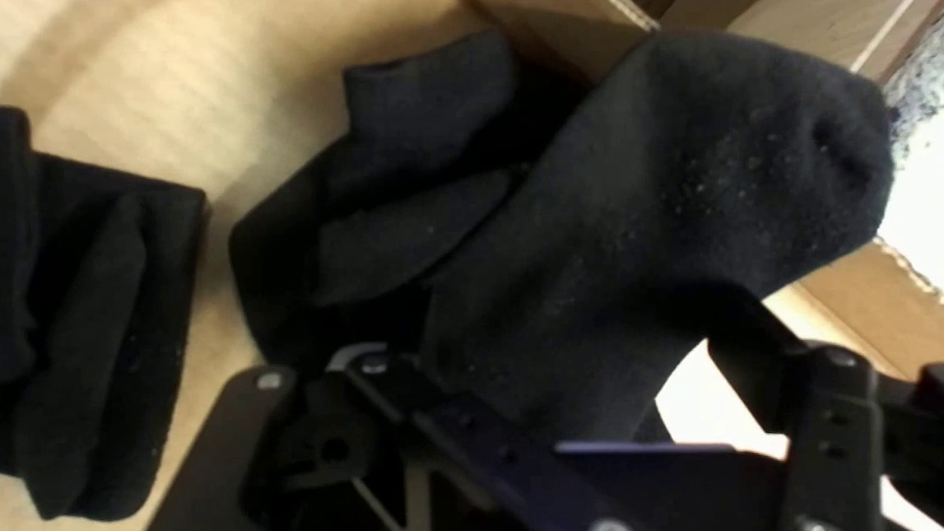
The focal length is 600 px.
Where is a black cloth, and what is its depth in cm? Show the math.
Location: (69, 235)
Edge pixels: (60, 515), (70, 161)
Span in pixels = √((70 - 60)² + (515 - 161)²) = 354 px
Real span ≈ 8.2 cm
Distance = focal length × real span / span in pixels = 600 × 8.2 / 354 = 13.9 cm
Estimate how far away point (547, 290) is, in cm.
14.9
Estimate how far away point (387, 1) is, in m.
0.17
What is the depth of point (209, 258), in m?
0.16
